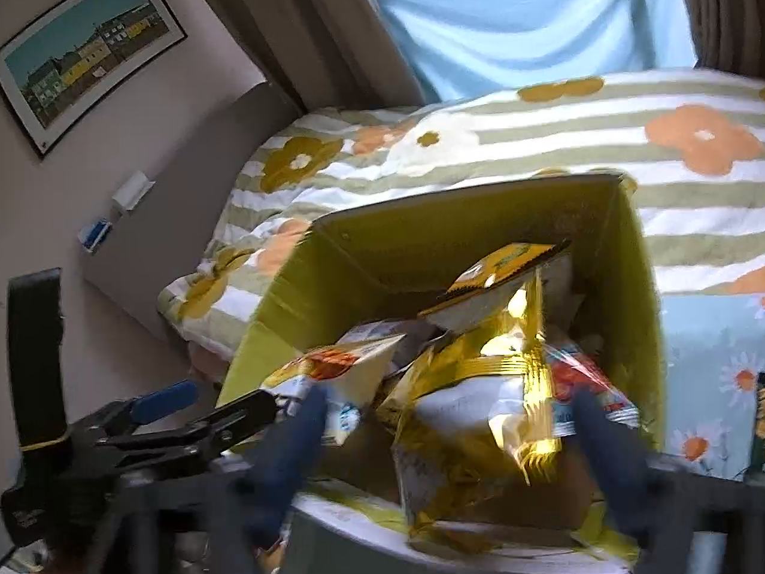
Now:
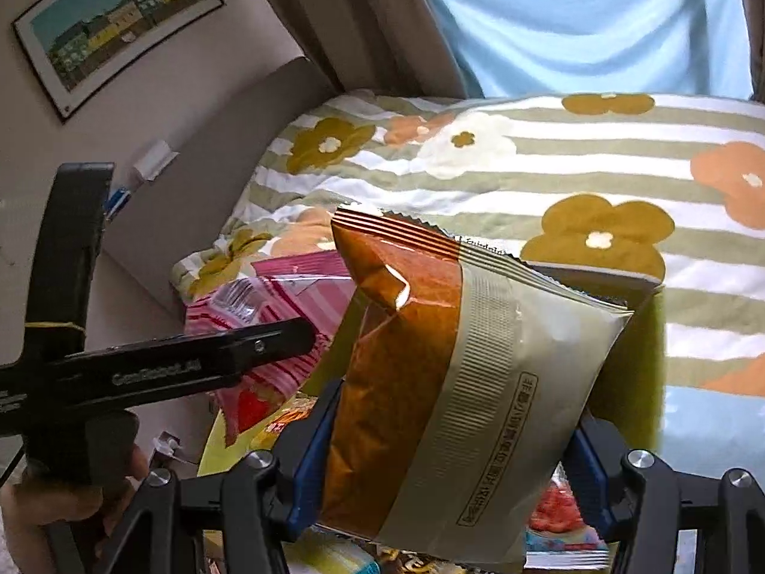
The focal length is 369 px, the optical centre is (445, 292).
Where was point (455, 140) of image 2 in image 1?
[421, 141]
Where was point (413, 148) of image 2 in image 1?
[381, 154]
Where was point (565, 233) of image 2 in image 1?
hidden
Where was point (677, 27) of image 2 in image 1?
[619, 11]
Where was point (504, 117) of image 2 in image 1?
[465, 114]
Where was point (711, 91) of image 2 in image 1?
[657, 64]
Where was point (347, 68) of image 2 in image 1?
[309, 89]
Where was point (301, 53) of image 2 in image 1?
[264, 79]
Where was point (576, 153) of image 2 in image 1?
[536, 136]
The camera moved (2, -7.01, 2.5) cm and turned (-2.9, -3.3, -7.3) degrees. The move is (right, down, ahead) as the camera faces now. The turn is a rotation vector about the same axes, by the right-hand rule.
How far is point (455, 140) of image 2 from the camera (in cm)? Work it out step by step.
Match in image 1: (421, 141)
Lens distortion: too large to triangulate
Depth by eye ≈ 95.1 cm
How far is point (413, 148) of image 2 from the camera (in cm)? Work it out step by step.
Match in image 1: (381, 154)
Lens distortion: too large to triangulate
Depth by eye ≈ 102.8 cm
